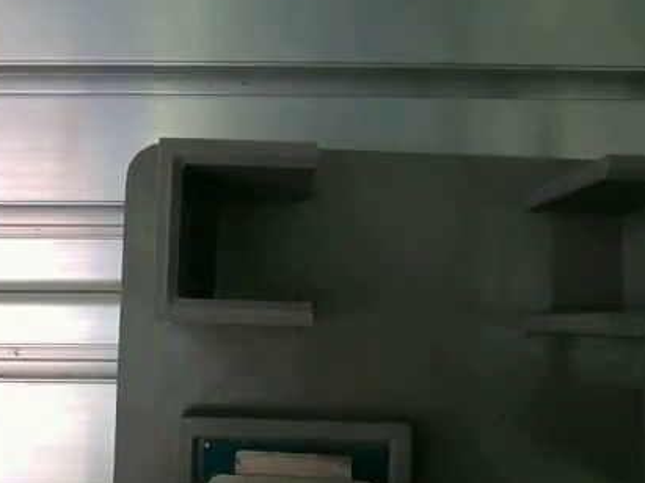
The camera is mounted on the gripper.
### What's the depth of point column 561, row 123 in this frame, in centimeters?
18.4

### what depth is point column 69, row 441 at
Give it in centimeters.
16.0

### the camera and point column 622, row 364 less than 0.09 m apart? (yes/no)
No.

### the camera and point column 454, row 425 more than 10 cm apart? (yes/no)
Yes.

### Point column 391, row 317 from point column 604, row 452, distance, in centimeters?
6.8

